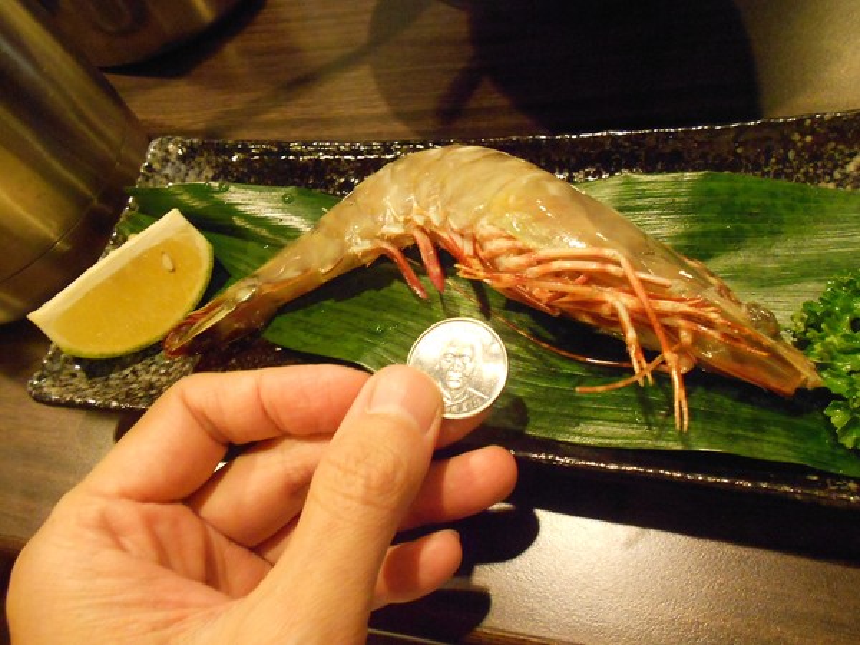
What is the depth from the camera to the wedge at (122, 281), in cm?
22.6
